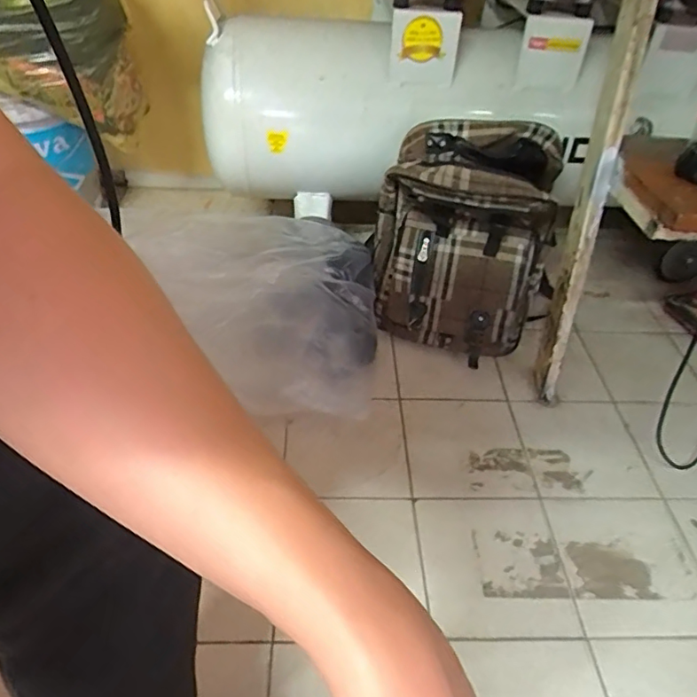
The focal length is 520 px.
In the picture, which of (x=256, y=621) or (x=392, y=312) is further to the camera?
(x=392, y=312)

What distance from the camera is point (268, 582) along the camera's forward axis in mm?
185

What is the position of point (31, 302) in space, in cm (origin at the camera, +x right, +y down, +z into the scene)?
(-11.4, -1.6, 18.9)

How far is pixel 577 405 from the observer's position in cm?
93.3

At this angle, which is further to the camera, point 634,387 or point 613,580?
point 634,387

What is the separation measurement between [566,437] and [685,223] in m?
0.391

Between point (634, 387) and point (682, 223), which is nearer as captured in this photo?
point (682, 223)

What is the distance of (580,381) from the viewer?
957 millimetres

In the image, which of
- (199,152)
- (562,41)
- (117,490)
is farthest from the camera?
(199,152)

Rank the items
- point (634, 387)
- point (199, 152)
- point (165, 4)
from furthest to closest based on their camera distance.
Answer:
1. point (199, 152)
2. point (165, 4)
3. point (634, 387)

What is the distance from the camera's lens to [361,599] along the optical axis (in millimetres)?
184

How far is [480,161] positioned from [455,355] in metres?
0.345

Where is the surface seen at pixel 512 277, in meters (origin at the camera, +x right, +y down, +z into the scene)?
(0.290, -0.126, 0.927)

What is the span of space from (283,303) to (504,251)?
1.341 ft

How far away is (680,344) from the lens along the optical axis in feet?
3.378

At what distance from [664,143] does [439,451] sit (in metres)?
0.554

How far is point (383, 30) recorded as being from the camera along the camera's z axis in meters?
0.883

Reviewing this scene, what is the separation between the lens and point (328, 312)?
890 mm

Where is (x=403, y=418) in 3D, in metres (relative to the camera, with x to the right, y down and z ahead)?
(0.096, 0.122, 0.904)

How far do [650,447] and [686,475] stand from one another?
2.48 inches

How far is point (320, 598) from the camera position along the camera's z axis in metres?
0.180

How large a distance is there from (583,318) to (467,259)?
322 millimetres

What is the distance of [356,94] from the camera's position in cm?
91.3
